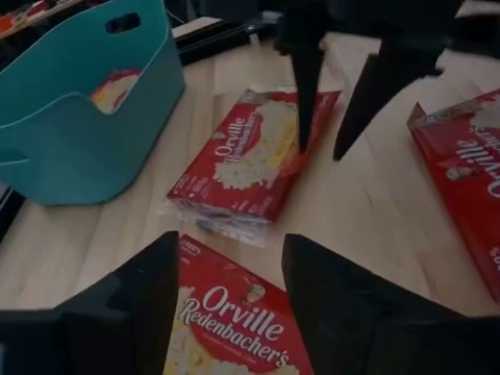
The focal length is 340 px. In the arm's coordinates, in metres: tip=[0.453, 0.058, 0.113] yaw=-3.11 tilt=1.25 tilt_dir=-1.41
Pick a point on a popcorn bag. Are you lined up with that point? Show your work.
Popcorn bag: pixel (235, 331)
Where the gripper would land, going straight down: (299, 368)
Gap right in the image ≈ -0.031 m
Gap up in the image ≈ 0.024 m
Image right, in the arm's axes = (cos(yaw), sin(yaw)) = (cos(-3.11), sin(-3.11)) = (-1.000, -0.032)
Image up, in the arm's axes = (-sin(yaw), cos(yaw)) = (0.032, -1.000)
Move = gap right × image right + gap up × image up = -0.031 × (-1.000, -0.032) + 0.024 × (0.032, -1.000) = (0.032, -0.023) m
Goal = tip + move = (0.453, 0.058) + (0.032, -0.023) = (0.485, 0.035) m
Length of the move = √(0.032² + (-0.023)²) = 0.039 m
Lined up (within 0.02 m)? 0.039 ≥ 0.02, so no
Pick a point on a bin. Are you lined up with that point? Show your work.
Bin: pixel (66, 151)
Where the gripper would land, going straight down: (299, 368)
Gap right in the image ≈ -0.149 m
Gap up in the image ≈ 0.171 m
Image right, in the arm's axes = (cos(yaw), sin(yaw)) = (cos(-3.11), sin(-3.11)) = (-1.000, -0.032)
Image up, in the arm's axes = (-sin(yaw), cos(yaw)) = (0.032, -1.000)
Move = gap right × image right + gap up × image up = -0.149 × (-1.000, -0.032) + 0.171 × (0.032, -1.000) = (0.154, -0.166) m
Goal = tip + move = (0.453, 0.058) + (0.154, -0.166) = (0.607, -0.108) m
Length of the move = √(0.154² + (-0.166)²) = 0.226 m
Lined up (within 0.02 m)? 0.226 ≥ 0.02, so no
